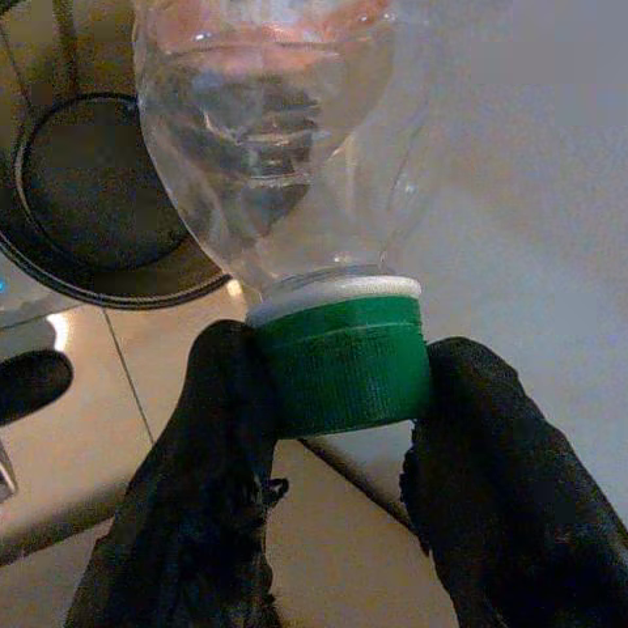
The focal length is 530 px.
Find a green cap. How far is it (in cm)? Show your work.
Location: (343, 359)
Opposite edges: (274, 379), (426, 350)
Span in pixels = sqrt((426 - 274)^2 + (379 - 350)^2) = 155 px
Real span: about 2.5 cm
Distance = focal length * real span / span in pixels = 530 * 2.5 / 155 = 8.5 cm
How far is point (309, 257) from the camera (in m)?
0.106
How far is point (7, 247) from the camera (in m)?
0.388
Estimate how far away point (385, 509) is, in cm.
45.4
